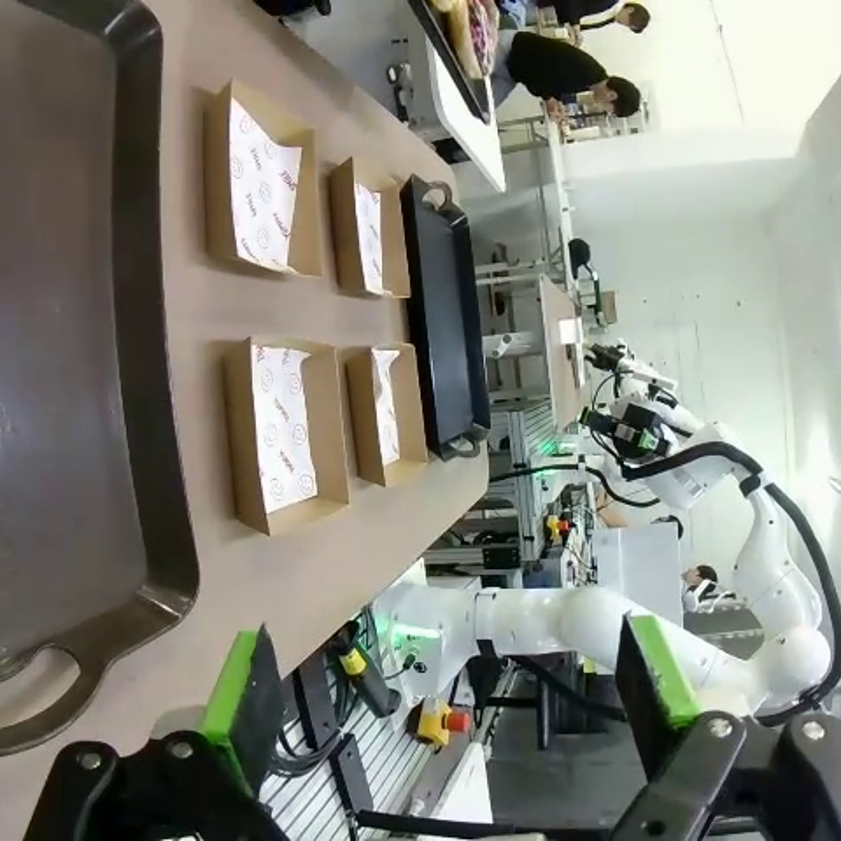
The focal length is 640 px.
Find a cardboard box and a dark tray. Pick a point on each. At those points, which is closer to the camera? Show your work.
Cardboard box: at (319, 367), depth ≈ 54.3 cm
Dark tray: at (51, 535), depth ≈ 27.3 cm
Comparison: 27.3 < 54.3
Closer: dark tray
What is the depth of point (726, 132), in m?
3.81
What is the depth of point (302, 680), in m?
0.72
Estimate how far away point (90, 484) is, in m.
0.30
